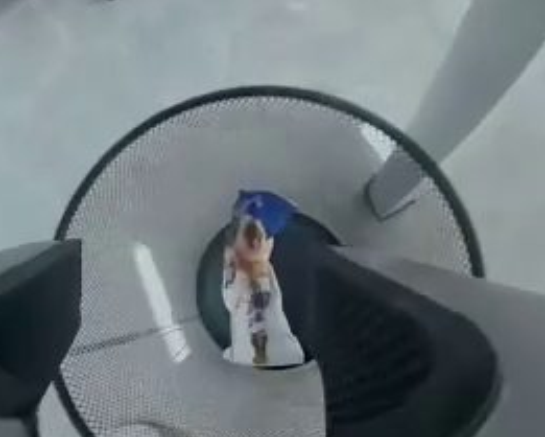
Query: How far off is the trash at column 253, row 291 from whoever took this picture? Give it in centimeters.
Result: Approx. 36.5 centimeters
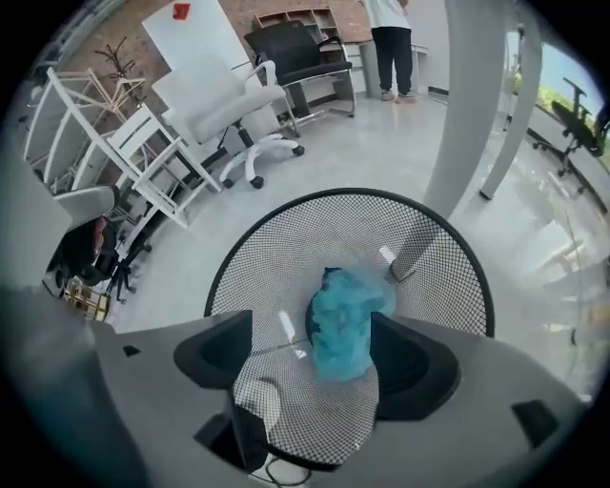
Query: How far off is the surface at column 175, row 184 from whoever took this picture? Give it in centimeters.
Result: Approx. 127.6 centimeters
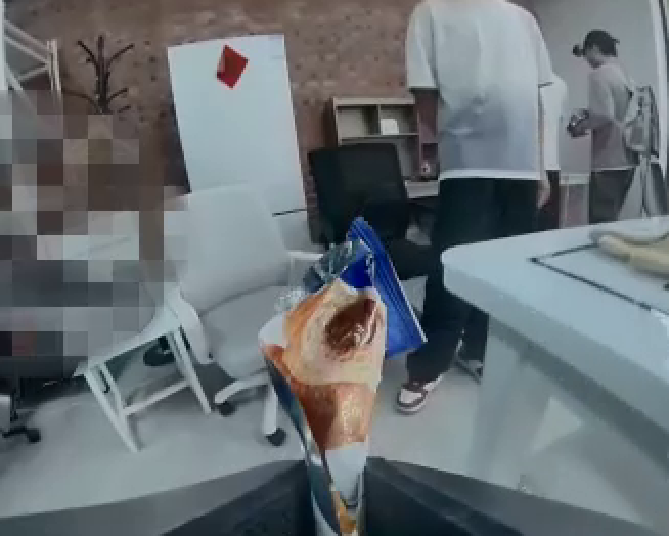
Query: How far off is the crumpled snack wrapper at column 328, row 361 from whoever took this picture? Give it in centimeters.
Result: Approx. 9.5 centimeters
